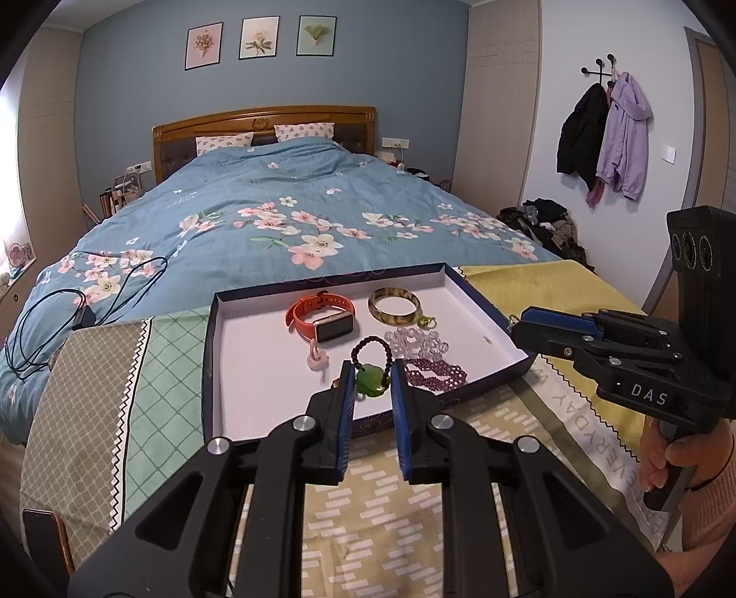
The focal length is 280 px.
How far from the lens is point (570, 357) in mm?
127

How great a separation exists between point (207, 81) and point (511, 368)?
250.2cm

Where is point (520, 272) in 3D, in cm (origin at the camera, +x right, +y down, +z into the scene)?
(25.4, -4.1, 43.2)

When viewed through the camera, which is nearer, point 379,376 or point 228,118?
point 379,376

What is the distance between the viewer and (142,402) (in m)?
0.186

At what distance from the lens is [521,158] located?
1.709 metres

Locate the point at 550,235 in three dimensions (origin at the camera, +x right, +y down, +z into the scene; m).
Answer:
(1.050, -0.357, 1.389)

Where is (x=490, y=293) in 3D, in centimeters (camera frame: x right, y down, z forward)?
(17.1, -0.4, 38.1)

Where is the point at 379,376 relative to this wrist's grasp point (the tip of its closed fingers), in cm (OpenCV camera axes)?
(0.4, 0.2, -0.4)

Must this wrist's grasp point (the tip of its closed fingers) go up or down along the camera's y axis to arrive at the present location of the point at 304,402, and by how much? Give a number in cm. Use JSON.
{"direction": "down", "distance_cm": 5.4}

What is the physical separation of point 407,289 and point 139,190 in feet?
7.989

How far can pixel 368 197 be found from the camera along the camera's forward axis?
3.561 feet

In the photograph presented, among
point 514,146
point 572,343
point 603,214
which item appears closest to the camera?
point 572,343

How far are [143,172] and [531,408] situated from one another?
269.5cm

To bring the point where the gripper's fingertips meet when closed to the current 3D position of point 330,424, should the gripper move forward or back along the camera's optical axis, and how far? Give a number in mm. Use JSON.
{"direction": "back", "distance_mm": 49}

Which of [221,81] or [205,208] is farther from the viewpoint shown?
[221,81]

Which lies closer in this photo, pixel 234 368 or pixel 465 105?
pixel 234 368

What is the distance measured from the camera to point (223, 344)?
263 mm

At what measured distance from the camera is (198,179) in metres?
1.251

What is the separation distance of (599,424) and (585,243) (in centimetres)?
166.3

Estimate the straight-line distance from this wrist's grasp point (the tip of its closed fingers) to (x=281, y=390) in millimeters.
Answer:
133

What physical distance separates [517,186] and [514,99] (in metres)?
0.724

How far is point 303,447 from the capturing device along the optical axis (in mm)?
73

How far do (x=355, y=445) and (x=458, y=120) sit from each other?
2845 millimetres

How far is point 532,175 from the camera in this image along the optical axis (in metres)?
1.660

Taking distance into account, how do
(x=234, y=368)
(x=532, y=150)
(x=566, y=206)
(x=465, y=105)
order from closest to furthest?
(x=234, y=368) → (x=566, y=206) → (x=532, y=150) → (x=465, y=105)

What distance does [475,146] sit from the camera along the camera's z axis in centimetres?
214.7
